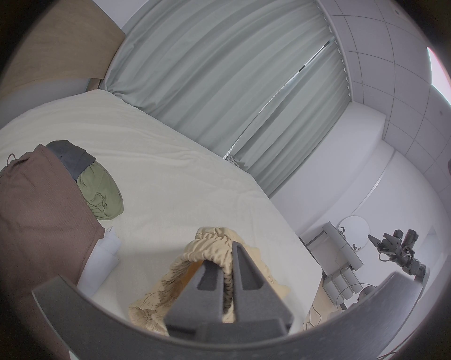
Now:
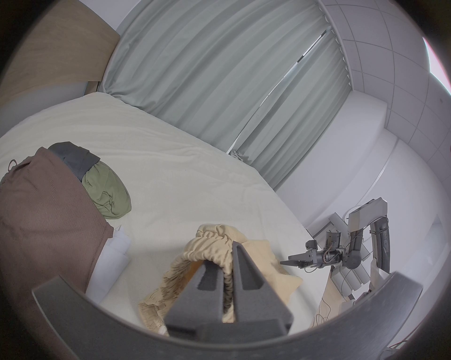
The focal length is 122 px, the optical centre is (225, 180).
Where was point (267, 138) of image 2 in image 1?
[264, 146]
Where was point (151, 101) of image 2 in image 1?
[151, 103]
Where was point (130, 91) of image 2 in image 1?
[131, 91]
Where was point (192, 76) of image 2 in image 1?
[194, 80]
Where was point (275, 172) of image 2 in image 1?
[271, 179]
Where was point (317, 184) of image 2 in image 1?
[312, 193]
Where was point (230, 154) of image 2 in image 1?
[227, 159]
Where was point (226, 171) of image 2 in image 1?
[221, 177]
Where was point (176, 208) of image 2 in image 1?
[168, 212]
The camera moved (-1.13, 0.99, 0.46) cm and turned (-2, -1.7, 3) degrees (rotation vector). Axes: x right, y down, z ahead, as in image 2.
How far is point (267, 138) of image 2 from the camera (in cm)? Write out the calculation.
Same point in image 1: (264, 146)
Lens distortion: small
Corrected for the turn = (264, 146) rotated by (2, 1.7, -3) degrees = (266, 139)
Shift in x = 266 - 267 = -1 px, too small to triangulate
Depth ≈ 145.3 cm
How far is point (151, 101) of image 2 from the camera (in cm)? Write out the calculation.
Same point in image 1: (151, 103)
Lens distortion: too large to triangulate
Depth ≈ 78.7 cm
